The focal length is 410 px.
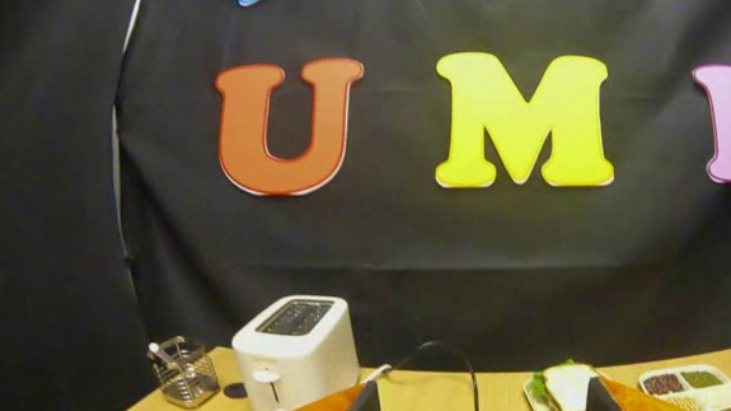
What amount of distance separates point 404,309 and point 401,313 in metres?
0.011

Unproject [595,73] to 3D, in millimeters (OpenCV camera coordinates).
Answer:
(414, -292, 636)

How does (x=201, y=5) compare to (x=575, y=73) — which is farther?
(x=201, y=5)

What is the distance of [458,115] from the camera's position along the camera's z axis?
69.7 cm

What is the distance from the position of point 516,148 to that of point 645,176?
0.828 feet

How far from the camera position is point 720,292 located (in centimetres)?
55.7

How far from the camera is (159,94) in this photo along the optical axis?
0.795m

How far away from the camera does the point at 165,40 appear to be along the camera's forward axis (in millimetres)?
798

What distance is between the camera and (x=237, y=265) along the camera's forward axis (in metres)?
0.757

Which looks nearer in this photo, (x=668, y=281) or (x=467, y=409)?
(x=467, y=409)

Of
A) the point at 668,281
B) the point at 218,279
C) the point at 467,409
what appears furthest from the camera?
the point at 218,279

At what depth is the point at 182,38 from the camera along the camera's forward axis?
2.597ft

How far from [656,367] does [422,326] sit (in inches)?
16.12

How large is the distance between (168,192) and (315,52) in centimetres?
43.0

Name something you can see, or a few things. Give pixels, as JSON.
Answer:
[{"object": "black cord", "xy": [474, 395]}, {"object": "glass holder", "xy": [186, 370]}]

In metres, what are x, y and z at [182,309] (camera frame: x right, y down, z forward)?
(-0.410, 0.240, 0.791)

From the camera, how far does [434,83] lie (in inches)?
27.78

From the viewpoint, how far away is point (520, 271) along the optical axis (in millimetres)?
659
